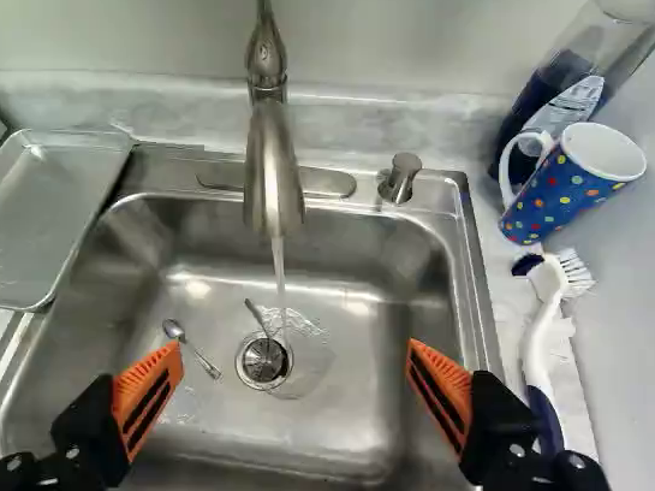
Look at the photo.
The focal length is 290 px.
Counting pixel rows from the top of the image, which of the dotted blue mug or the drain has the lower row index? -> the dotted blue mug
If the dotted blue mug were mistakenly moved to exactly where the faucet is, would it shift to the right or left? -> left
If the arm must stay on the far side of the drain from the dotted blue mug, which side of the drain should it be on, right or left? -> left
